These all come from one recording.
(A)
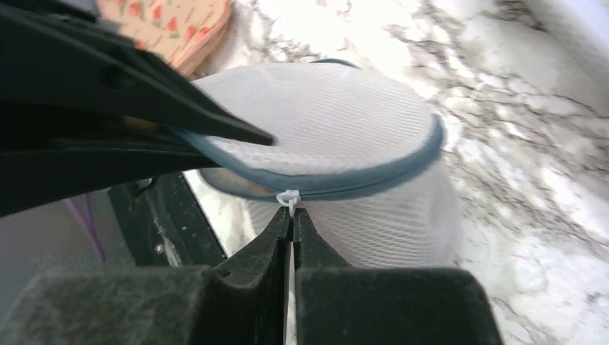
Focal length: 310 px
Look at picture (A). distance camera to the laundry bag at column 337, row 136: 15.2cm
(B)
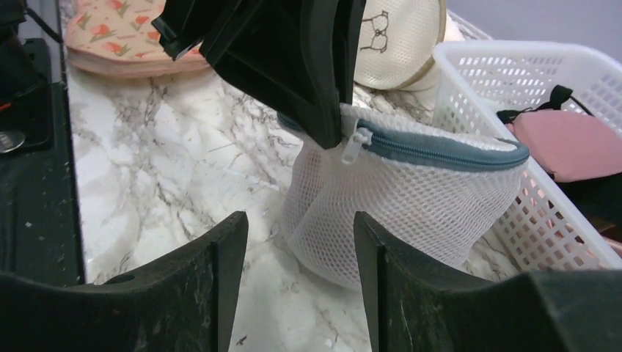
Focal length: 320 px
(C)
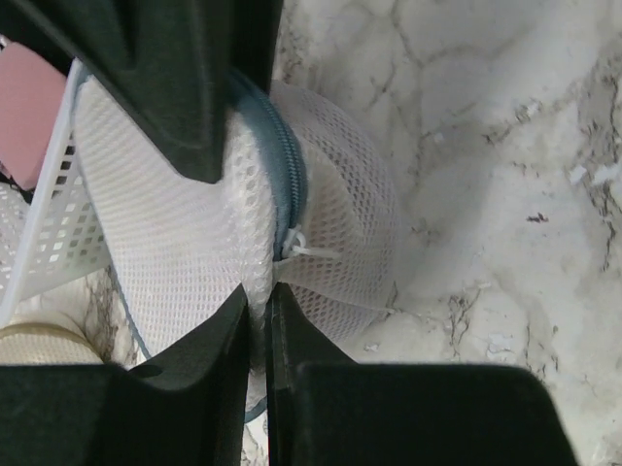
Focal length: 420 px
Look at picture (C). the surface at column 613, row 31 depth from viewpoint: 19.8cm
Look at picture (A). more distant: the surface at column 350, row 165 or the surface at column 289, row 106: the surface at column 289, row 106
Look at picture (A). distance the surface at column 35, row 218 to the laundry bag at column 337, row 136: 61.5cm
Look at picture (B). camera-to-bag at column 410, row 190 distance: 16.6cm
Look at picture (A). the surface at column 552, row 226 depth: 23.6cm
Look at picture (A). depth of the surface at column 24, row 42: 7.7cm
